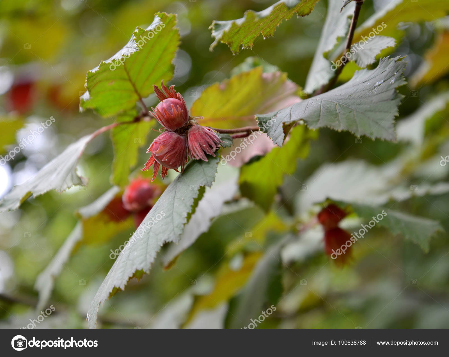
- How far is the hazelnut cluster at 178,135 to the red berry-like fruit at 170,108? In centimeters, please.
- 1.7 cm
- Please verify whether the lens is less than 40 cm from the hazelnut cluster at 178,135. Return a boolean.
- true
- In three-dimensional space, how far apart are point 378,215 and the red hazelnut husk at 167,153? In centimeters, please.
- 17.1 cm
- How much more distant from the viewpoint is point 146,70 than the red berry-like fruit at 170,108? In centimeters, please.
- 5.3 cm
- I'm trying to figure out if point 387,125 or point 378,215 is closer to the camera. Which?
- point 387,125
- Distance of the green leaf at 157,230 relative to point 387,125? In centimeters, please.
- 13.4 cm
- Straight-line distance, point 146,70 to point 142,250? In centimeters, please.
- 12.9 cm
